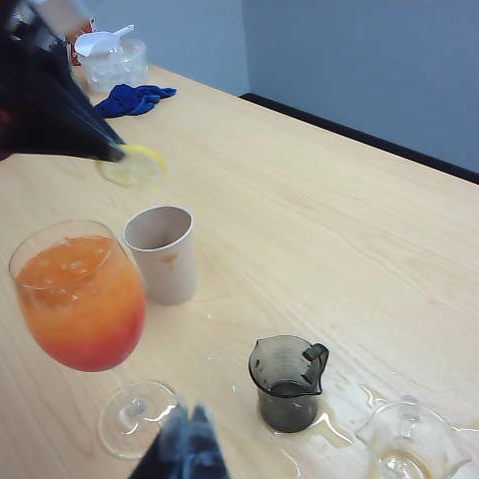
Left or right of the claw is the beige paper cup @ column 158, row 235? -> left
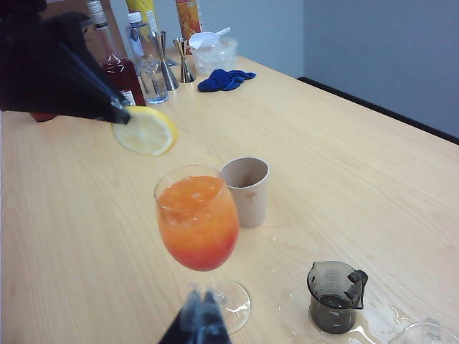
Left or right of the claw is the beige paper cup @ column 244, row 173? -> right
